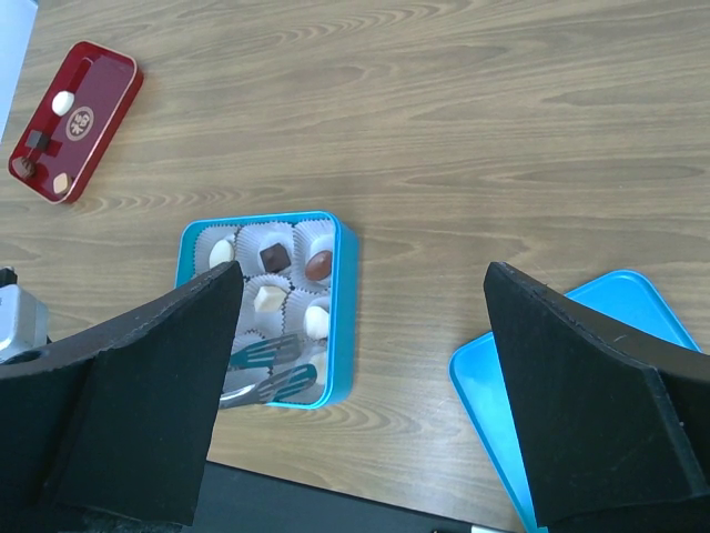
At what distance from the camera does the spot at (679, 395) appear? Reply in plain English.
Its depth is about 6.0 cm.

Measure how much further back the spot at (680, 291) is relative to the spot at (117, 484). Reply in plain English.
Around 27.1 cm, I think.

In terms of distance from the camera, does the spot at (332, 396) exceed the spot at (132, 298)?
No

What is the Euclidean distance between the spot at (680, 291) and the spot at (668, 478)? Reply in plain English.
They're about 36.8 cm apart.

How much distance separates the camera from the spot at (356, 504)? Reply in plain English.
Approximately 40.5 cm.

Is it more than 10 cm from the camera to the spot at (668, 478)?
No

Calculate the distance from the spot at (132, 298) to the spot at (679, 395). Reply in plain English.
Roughly 59.4 cm in a straight line.

